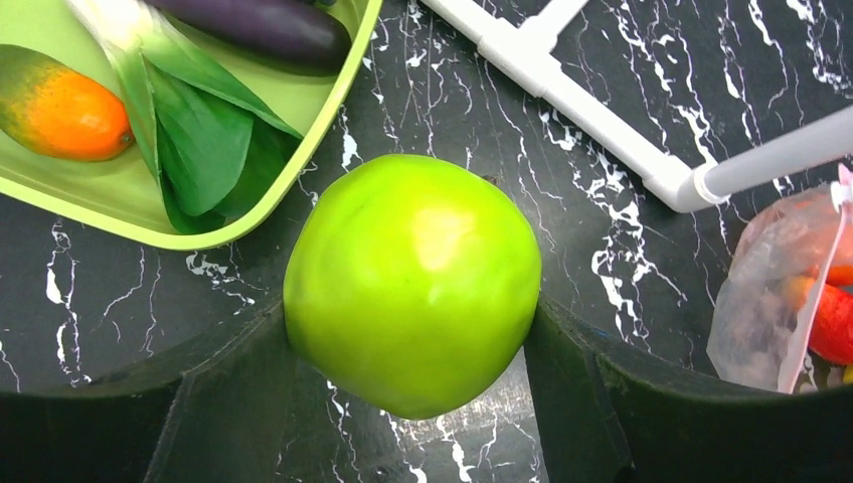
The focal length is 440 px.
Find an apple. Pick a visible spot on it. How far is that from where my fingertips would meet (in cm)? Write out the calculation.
Where the fingertips would meet: at (411, 297), depth ≈ 14.9 cm
Apple: at (412, 252), depth ≈ 10.5 cm
Ahead = object depth − fingertip depth = 10.5 − 14.9 = -4.4 cm
Right of the fingertips ≈ 0.1 cm
Down from the fingertips ≈ -1.6 cm
Straight-line distance = √(ahead² + right² + down²) = √((-4.4)² + 0.1² + (-1.6)²) = 4.7 cm
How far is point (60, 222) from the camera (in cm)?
32.3
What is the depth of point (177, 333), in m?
0.321
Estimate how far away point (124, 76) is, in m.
0.286
